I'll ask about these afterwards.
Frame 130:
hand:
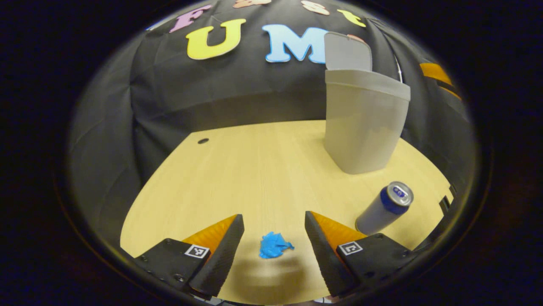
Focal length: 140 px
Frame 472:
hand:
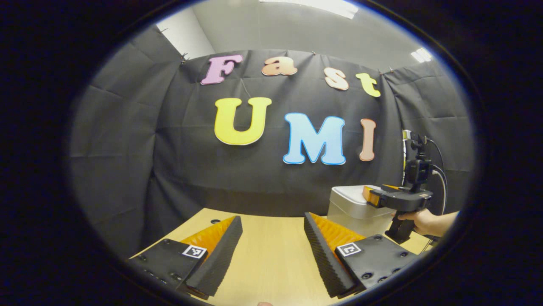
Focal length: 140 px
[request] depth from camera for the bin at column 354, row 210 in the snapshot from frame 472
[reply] 11.6 in
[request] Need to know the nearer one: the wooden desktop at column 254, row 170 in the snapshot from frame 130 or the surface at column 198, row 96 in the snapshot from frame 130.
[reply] the wooden desktop at column 254, row 170 in the snapshot from frame 130
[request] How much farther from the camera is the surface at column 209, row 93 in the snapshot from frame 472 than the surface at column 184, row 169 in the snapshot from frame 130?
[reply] 15.8 in
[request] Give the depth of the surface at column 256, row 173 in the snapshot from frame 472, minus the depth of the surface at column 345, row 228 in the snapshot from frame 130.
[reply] 27.6 in
